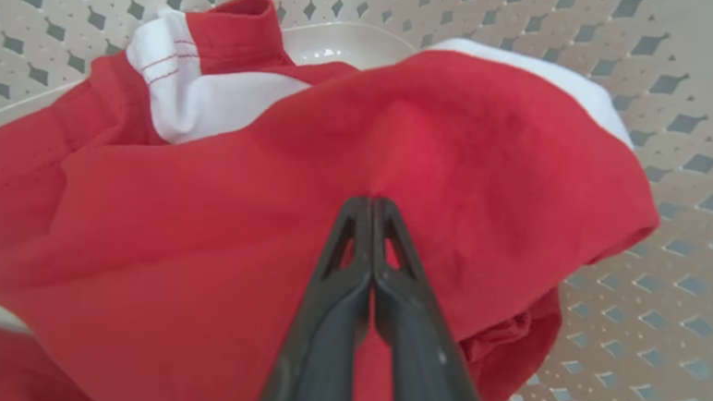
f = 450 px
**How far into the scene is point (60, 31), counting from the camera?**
around 154 millimeters

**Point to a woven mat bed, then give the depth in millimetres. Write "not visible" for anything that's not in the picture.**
not visible

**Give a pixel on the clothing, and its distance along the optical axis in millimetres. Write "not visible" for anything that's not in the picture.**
(190, 239), 132 millimeters

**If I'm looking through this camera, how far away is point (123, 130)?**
around 164 millimeters

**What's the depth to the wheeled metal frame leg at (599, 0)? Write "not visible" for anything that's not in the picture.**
not visible

